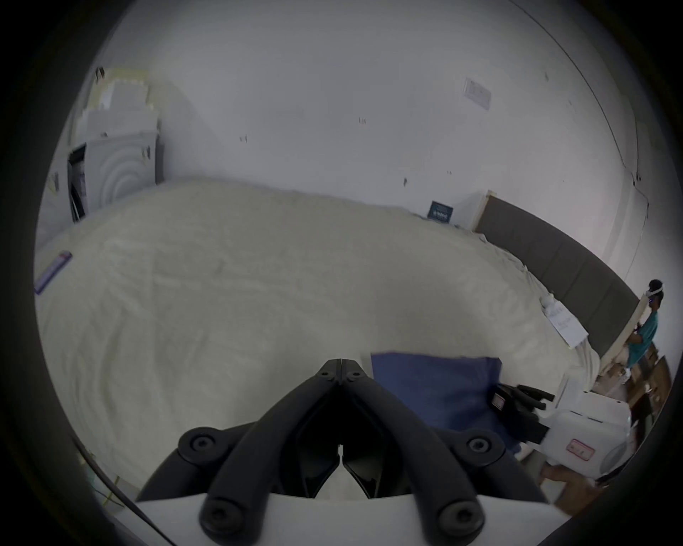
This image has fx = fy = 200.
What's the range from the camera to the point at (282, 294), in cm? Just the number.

31.6

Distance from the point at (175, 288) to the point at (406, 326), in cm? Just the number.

39.2

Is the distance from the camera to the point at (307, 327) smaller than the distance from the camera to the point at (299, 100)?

yes

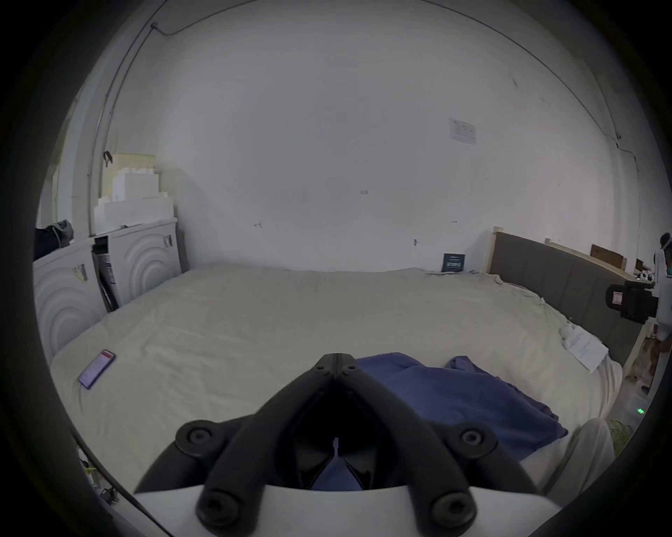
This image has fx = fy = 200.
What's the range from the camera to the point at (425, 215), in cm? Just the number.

113.2

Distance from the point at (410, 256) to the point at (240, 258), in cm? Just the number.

111.5

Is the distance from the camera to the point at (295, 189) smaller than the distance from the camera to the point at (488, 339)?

no

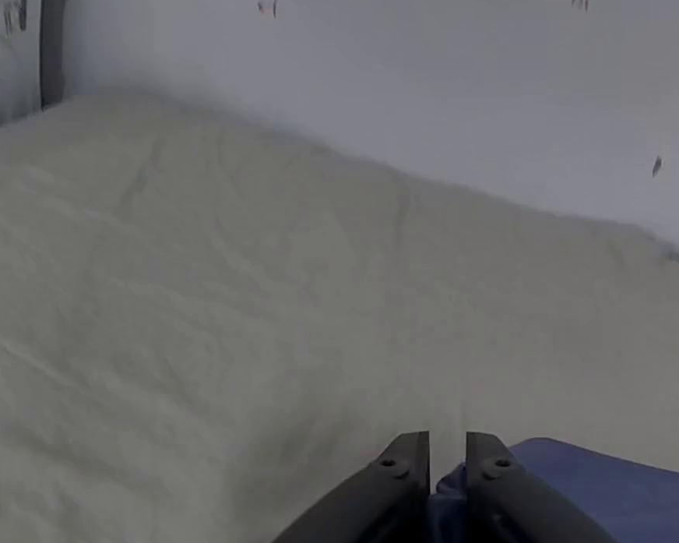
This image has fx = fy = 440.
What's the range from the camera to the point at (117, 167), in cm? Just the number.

70.1

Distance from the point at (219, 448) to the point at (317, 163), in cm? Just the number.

62.3

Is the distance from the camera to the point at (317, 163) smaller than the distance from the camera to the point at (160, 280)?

no

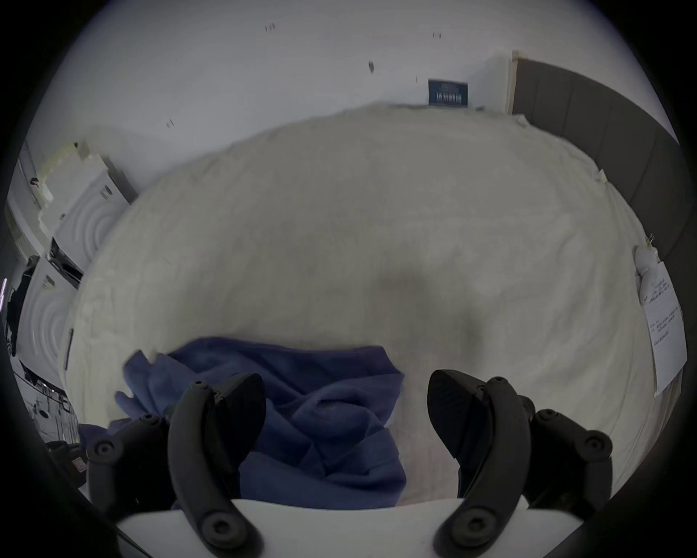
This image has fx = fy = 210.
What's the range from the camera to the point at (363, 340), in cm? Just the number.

15.5

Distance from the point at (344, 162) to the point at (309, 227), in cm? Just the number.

16.0

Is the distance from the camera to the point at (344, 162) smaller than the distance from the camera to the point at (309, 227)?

no

